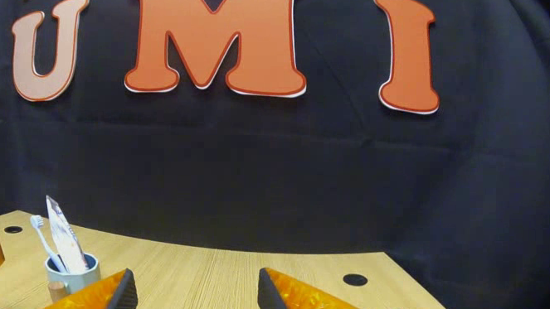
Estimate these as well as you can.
**Question:** At what distance from the camera does point (x=381, y=277) appear?
a: 14.1 cm
b: 45.5 cm
c: 7.9 cm
d: 25.3 cm
**Answer:** b

**Question:** i need the depth for point (x=226, y=70)
a: 26.7 cm
b: 10.4 cm
c: 43.0 cm
d: 16.6 cm
**Answer:** c

**Question:** Give an estimate of the distance between point (x=144, y=7) and point (x=381, y=277).
a: 74.1 cm
b: 156.8 cm
**Answer:** a

**Question:** I want to know how far point (x=144, y=7) is from the camera.
a: 62.2 cm
b: 14.4 cm
c: 38.2 cm
d: 23.4 cm
**Answer:** c

**Question:** How far back from the lens is point (x=110, y=147)?
a: 19.3 cm
b: 68.8 cm
c: 29.5 cm
d: 45.0 cm
**Answer:** d

**Question:** Need depth of point (x=257, y=152) from the camera.
a: 47.2 cm
b: 97.3 cm
c: 413.0 cm
d: 200.5 cm
**Answer:** a

**Question:** dist point (x=257, y=152) to point (x=226, y=70)?
a: 24.9 cm
b: 36.6 cm
c: 17.0 cm
**Answer:** c

**Question:** Depth reading at point (x=18, y=247)?
a: 7.9 cm
b: 3.9 cm
c: 31.7 cm
d: 15.8 cm
**Answer:** c

